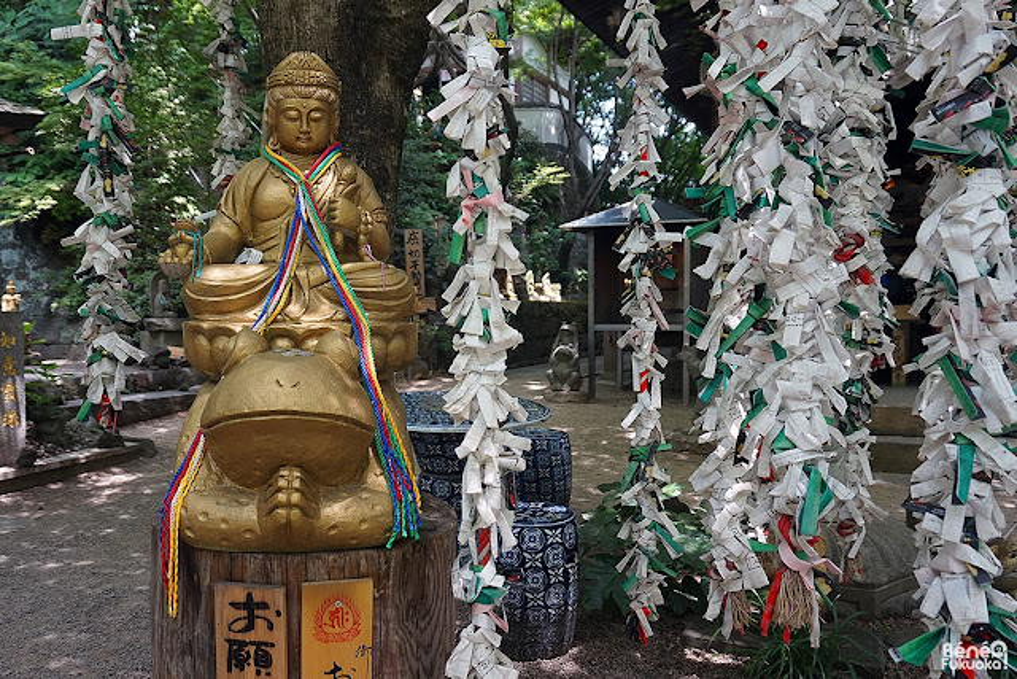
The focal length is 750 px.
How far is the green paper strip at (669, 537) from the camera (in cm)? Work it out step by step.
Edges: (655, 521), (680, 555)
Physical size ≈ 17.2 cm
Apparent size = √((680 − 655)² + (555 − 521)²) = 42 px
Depth = focal length × physical size / apparent size = 750 × 17.2 / 42 = 307.1 cm
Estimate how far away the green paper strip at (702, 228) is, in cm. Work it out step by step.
Edges: (686, 235), (723, 218)
Physical size ≈ 12.7 cm
Apparent size = √((723 − 686)² + (235 − 218)²) = 41 px
Depth = focal length × physical size / apparent size = 750 × 12.7 / 41 = 232.3 cm
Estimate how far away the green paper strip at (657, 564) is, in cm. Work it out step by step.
Edges: (641, 552), (678, 575)
Physical size ≈ 17.9 cm
Apparent size = √((678 − 641)² + (575 − 552)²) = 44 px
Depth = focal length × physical size / apparent size = 750 × 17.9 / 44 = 305.1 cm
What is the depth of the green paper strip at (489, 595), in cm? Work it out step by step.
Edges: (471, 603), (506, 590)
Physical size ≈ 9.3 cm
Apparent size = √((506 − 471)² + (603 − 590)²) = 37 px
Depth = focal length × physical size / apparent size = 750 × 9.3 / 37 = 188.5 cm
